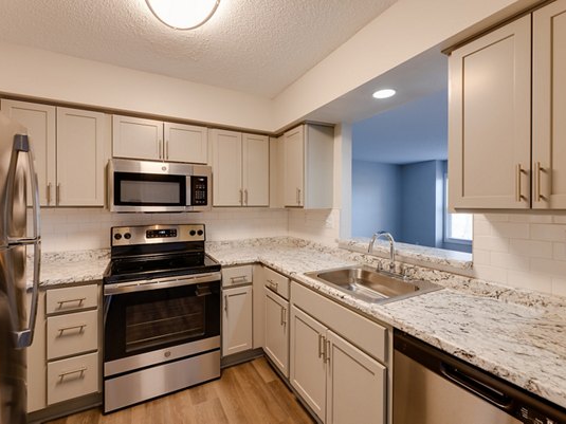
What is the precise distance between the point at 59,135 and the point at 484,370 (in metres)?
2.80

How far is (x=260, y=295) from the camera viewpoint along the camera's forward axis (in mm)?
2371

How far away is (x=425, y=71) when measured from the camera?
1.54 meters

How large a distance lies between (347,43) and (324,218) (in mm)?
1473

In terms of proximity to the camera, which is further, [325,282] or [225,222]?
[225,222]

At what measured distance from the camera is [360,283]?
6.58 feet

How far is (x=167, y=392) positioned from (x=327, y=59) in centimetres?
270

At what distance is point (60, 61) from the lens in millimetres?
2004

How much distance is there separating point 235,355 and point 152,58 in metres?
2.49

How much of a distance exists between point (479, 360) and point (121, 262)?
236cm

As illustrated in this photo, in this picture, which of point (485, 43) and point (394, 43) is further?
point (394, 43)

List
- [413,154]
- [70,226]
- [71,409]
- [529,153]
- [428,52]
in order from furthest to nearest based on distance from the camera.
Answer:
[413,154] → [70,226] → [71,409] → [428,52] → [529,153]

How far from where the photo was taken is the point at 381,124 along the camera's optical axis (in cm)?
355

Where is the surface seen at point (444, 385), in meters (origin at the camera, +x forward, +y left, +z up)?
(0.98, -0.58, -0.63)

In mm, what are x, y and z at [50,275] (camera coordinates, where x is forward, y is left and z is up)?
(1789, 1520, -416)

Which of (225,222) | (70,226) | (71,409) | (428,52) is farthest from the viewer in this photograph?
(225,222)

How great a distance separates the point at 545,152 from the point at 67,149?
281cm

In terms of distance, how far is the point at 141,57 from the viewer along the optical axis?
2.06 metres

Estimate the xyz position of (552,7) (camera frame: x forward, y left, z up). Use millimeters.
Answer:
(984, -972, 735)

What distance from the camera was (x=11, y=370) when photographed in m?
1.07

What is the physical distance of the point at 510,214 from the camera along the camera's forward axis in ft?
4.15

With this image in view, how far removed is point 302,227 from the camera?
302cm
